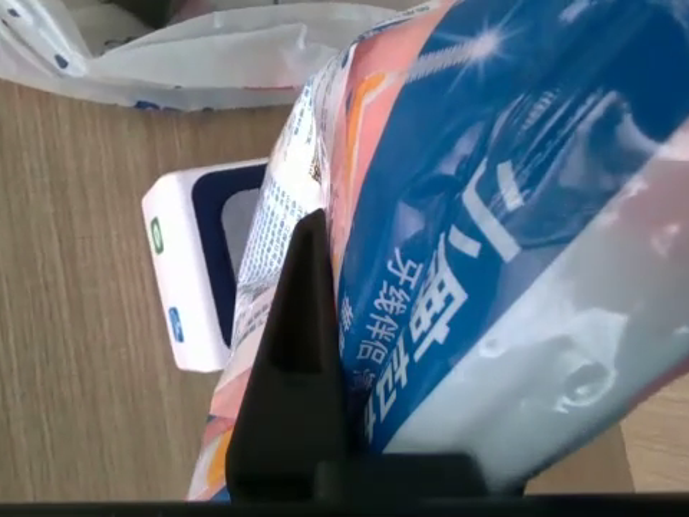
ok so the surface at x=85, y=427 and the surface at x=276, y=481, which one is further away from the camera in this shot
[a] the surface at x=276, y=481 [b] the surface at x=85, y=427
[b]
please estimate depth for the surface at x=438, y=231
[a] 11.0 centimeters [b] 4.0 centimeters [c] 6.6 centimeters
[c]
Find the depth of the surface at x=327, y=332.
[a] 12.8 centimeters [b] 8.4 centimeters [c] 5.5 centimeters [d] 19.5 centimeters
[b]
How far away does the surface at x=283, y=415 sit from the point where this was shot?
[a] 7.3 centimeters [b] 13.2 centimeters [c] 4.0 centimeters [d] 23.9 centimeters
[a]
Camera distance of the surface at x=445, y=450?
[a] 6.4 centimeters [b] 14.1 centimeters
[a]
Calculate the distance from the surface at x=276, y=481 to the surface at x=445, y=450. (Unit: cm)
2.4 centimeters
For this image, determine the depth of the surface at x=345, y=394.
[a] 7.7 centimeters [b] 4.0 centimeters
[a]
